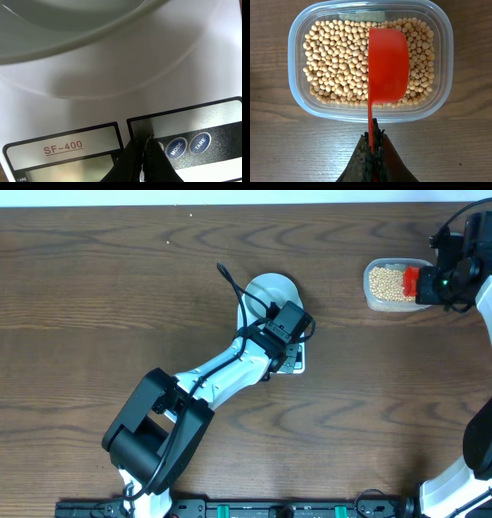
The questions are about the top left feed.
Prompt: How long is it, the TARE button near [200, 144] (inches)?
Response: 0.6 inches

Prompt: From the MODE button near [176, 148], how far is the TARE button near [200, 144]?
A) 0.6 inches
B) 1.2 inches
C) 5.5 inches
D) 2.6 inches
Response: A) 0.6 inches

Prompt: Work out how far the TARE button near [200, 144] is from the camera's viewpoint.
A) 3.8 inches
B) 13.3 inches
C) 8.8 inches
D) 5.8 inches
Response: A) 3.8 inches

